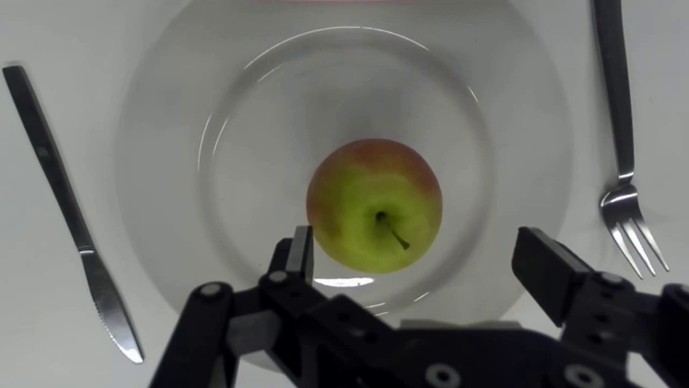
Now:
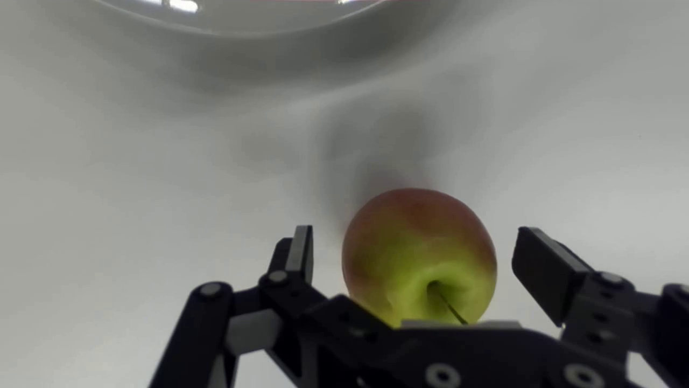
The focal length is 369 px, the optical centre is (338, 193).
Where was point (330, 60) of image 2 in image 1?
hidden
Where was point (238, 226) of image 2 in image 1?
out of view
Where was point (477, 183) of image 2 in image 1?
out of view
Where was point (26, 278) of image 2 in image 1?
out of view
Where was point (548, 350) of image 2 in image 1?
on the gripper
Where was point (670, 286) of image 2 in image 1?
on the gripper
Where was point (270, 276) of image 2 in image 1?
on the gripper
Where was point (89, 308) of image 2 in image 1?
out of view
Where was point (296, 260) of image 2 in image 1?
on the gripper
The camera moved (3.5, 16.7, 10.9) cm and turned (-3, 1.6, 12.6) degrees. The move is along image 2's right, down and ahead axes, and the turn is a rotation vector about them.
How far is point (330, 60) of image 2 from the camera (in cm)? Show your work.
Same point in image 1: hidden, so can't triangulate
Depth by eye ~ 16.8 cm
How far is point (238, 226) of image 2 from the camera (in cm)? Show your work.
Same point in image 1: out of view, so can't triangulate
Depth by eye ~ 18.8 cm
